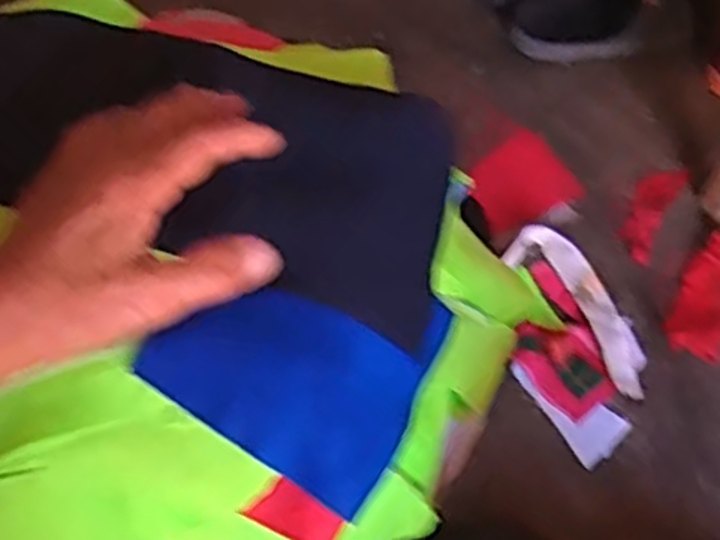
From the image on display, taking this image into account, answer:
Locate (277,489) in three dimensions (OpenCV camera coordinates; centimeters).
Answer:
(-3.5, 9.2, 38.5)

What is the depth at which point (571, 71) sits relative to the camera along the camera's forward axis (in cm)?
110.8

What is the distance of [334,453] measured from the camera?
15.32 inches

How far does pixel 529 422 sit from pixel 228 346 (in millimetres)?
563

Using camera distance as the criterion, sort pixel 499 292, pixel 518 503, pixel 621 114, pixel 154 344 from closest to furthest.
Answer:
1. pixel 154 344
2. pixel 499 292
3. pixel 518 503
4. pixel 621 114

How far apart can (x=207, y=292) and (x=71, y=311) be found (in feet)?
0.172

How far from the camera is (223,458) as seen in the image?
1.249 ft

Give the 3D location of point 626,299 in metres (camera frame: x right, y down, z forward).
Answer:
(0.280, 0.031, 0.953)

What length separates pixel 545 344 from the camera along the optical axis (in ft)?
3.001

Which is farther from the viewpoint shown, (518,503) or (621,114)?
(621,114)

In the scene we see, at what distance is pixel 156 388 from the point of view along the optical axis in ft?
1.241

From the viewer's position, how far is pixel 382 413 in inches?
15.47

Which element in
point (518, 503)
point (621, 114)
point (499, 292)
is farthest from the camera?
point (621, 114)

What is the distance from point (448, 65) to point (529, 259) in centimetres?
28.4

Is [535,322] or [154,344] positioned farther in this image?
[535,322]

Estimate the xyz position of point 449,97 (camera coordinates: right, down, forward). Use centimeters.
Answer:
(10.7, -20.5, 107.5)

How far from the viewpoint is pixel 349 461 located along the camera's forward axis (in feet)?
1.276

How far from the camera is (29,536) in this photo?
364 mm

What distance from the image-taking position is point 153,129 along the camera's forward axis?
38.1 centimetres

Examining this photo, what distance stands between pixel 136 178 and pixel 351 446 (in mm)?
143

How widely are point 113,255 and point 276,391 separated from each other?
93 millimetres

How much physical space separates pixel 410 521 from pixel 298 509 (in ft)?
0.170

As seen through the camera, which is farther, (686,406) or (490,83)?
(490,83)
